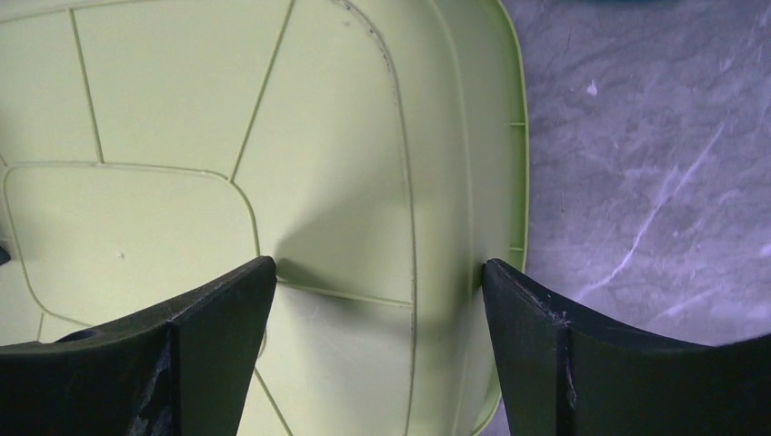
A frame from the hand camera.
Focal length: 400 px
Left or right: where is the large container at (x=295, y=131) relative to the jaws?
Left, I think.

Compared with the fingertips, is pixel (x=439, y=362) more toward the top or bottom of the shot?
Pixel (x=439, y=362) is nearer the bottom of the shot than the fingertips.

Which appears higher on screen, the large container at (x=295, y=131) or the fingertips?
The large container at (x=295, y=131) is higher in the image.

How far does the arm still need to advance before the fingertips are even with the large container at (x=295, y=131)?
Around 0.029 m to go.

